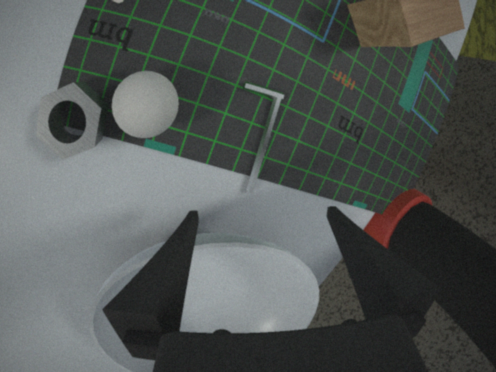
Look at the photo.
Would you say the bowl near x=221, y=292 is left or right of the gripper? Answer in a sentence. Measured against the claw, the bowl lies left.
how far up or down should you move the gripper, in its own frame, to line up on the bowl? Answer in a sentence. Viewed through the wrist-mounted camera, the bowl is displaced vertically from the gripper's boresight by 108 millimetres down.
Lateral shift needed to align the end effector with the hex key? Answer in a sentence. Seen from the wrist camera, the hex key is offset from the fingertips by 6 millimetres right.
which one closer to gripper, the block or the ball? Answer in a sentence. Comparing the block with the ball, the fingertips are nearer to the ball.
